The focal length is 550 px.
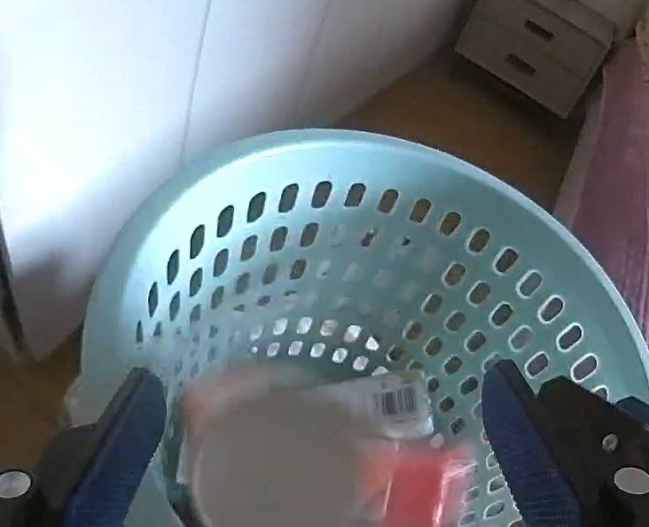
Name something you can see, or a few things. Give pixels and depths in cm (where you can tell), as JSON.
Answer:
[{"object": "basket", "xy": [238, 164], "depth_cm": 24.7}, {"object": "blurred white-and-red cup", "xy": [273, 492]}]

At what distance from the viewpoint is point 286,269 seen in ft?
1.111

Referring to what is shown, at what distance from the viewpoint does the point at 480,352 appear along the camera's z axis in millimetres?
354

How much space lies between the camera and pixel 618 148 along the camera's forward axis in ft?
3.089

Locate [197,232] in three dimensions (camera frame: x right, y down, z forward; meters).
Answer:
(-0.059, -0.014, 0.250)

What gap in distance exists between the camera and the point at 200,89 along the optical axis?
2.557 ft

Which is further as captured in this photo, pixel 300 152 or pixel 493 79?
pixel 493 79

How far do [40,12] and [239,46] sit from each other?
423 millimetres

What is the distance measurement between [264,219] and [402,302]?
12.8 cm

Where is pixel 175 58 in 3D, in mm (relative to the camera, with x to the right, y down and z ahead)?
(-199, -271, 668)

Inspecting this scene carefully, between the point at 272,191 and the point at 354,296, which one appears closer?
the point at 272,191

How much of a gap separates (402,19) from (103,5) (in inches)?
42.83

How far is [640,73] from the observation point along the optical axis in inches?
47.39

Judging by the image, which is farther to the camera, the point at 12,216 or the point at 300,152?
the point at 12,216

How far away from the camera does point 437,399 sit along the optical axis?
0.391 m

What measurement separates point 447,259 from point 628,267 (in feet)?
1.403

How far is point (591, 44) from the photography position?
5.213 ft

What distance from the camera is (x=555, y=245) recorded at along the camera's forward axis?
0.966 ft
